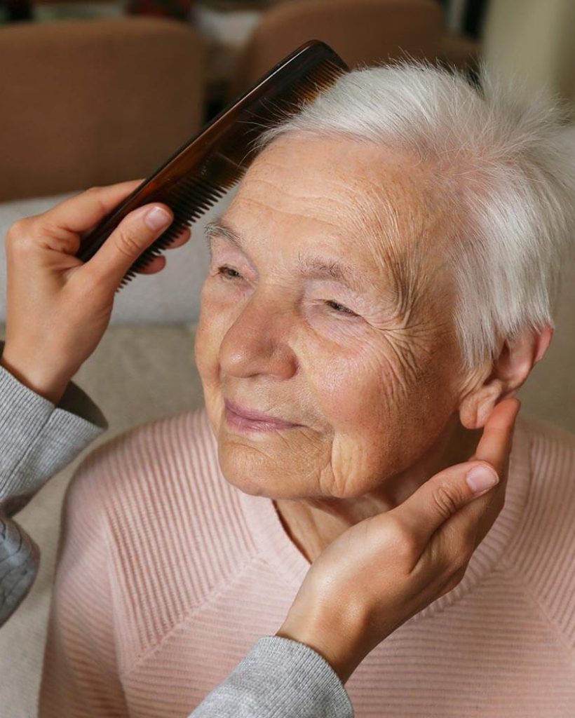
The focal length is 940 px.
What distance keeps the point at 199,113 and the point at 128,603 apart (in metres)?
2.37

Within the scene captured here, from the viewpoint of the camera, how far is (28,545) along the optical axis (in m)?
1.24

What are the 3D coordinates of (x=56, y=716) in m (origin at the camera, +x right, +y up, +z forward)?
(-0.31, -0.49, 1.27)

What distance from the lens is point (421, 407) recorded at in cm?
112

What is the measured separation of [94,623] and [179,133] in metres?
2.30

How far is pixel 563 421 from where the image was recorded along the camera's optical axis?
180 centimetres

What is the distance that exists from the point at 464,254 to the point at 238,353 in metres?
0.28

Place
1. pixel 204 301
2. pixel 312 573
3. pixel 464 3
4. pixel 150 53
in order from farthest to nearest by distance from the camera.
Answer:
pixel 464 3 → pixel 150 53 → pixel 204 301 → pixel 312 573

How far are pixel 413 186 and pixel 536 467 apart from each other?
0.54 metres

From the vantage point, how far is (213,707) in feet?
2.85

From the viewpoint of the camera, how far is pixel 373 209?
3.43ft

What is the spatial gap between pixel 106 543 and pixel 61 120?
2054 mm

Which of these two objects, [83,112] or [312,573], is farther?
[83,112]

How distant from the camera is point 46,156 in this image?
305 centimetres

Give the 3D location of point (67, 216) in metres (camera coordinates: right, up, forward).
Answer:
(-0.28, 0.18, 1.21)

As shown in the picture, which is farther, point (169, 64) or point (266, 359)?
point (169, 64)

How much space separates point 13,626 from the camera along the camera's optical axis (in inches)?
55.9

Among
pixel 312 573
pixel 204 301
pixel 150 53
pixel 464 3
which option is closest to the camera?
pixel 312 573

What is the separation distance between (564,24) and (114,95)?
3.01 m

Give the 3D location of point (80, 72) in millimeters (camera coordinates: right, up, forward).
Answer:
(-650, 899, 2941)

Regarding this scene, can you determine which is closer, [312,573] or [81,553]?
[312,573]

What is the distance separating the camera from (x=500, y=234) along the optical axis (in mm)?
1078

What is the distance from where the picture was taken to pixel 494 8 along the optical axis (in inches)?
211
